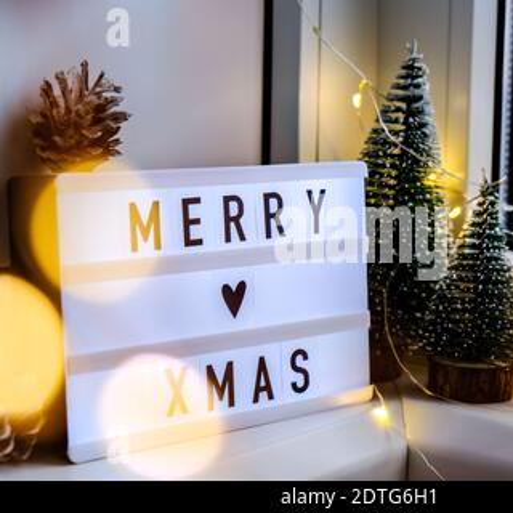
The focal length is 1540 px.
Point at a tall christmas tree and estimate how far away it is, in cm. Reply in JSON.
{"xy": [411, 193], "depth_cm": 112.8}
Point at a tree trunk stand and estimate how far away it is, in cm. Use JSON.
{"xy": [470, 380], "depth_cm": 110.9}
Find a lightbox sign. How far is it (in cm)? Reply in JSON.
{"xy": [207, 298], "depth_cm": 103.2}
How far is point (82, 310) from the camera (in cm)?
98.1
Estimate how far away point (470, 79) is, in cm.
118.9
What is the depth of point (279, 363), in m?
1.06
